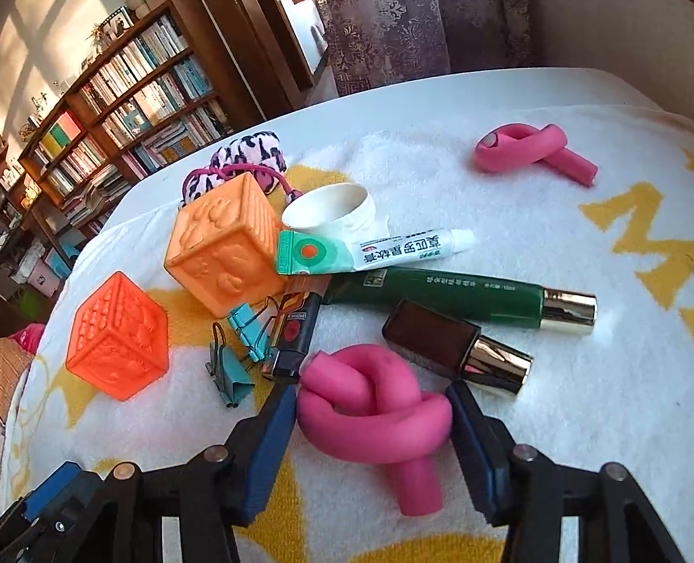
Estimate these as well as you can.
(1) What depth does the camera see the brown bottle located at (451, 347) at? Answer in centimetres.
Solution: About 11.5 centimetres.
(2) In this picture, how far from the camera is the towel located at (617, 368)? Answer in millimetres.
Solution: About 97 millimetres.
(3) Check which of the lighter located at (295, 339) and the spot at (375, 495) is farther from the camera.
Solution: The lighter located at (295, 339).
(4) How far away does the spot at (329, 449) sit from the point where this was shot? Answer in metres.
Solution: About 0.096 metres.
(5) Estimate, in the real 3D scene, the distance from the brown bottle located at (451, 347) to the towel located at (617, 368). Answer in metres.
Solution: About 0.075 metres.
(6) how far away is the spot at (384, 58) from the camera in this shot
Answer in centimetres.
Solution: About 50.1 centimetres.
